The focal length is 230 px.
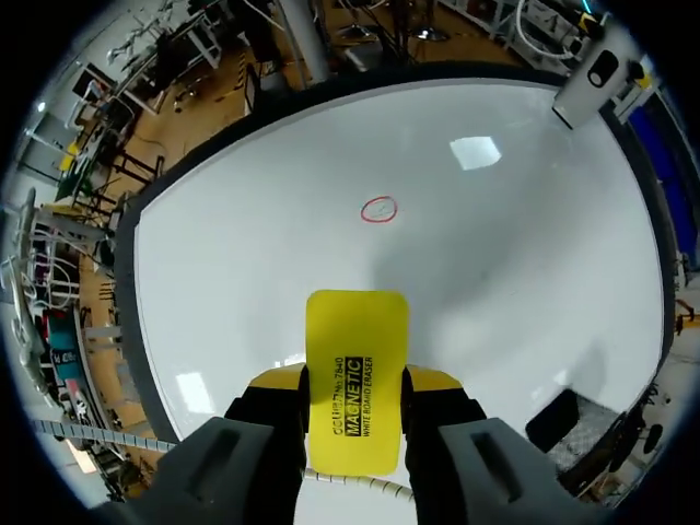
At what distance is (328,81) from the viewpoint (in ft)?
0.763

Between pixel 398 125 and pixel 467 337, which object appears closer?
pixel 467 337

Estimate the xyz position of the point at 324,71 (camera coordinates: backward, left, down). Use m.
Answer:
(-0.734, 0.137, -0.859)

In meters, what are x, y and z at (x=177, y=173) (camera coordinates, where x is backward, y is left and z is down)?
(-0.254, 0.273, -0.145)

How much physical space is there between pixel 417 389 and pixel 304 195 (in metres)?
0.191

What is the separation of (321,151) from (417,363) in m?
0.221

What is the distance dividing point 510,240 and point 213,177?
33.7cm

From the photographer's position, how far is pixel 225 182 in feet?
0.754

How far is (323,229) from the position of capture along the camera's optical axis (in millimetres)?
203

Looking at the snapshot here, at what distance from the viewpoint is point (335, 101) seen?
0.222 meters

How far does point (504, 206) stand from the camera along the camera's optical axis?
0.181 metres

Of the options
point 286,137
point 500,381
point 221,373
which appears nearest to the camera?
point 500,381

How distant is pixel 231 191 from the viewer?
0.226 meters

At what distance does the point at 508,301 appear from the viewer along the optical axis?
0.561ft

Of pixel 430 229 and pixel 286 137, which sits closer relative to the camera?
pixel 430 229

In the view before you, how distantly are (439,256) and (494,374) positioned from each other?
121 millimetres

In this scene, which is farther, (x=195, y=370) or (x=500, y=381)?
(x=195, y=370)

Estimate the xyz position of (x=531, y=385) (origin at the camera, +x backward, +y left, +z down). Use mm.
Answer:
(-155, -172, 116)

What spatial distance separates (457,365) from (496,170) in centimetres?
19.0

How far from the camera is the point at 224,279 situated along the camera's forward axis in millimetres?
214

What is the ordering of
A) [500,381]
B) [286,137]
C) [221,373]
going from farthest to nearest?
1. [286,137]
2. [221,373]
3. [500,381]

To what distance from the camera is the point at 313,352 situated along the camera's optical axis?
97 mm

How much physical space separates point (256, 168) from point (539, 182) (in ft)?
1.027
